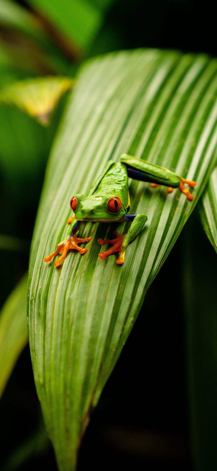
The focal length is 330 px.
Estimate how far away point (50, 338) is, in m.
0.07
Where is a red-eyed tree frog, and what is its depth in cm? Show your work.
Location: (115, 203)
Edges: (46, 261), (161, 166)
Span in pixels = sqrt((161 - 46)^2 + (261 - 166)^2) = 149 px
Real span: about 4.4 cm
Depth = focal length * real span / span in pixels = 330 * 4.4 / 149 = 9.7 cm
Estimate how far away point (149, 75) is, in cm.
12.3
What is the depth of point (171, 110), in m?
0.11
